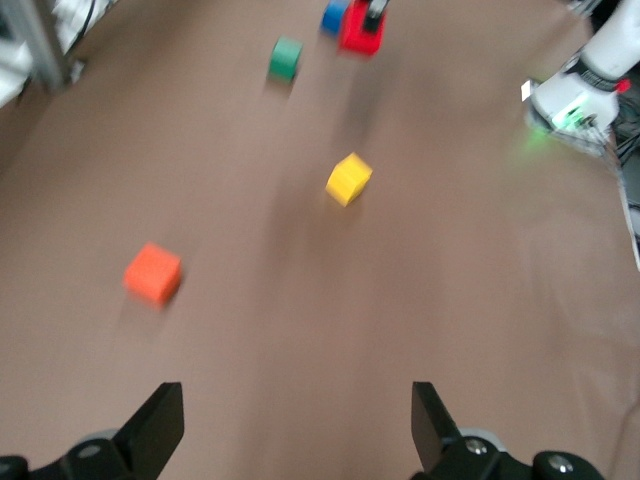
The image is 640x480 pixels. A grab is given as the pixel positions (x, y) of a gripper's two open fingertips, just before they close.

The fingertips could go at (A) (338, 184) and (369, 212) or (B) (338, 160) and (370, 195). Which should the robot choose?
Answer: B

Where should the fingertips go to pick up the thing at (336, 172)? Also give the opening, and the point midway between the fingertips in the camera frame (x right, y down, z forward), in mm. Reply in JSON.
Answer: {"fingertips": [[331, 168], [363, 195]], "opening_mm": 74, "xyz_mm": [43, -109, 679]}

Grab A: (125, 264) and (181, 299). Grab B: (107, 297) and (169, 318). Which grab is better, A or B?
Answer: A

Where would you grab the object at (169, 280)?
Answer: [[122, 289], [187, 270]]

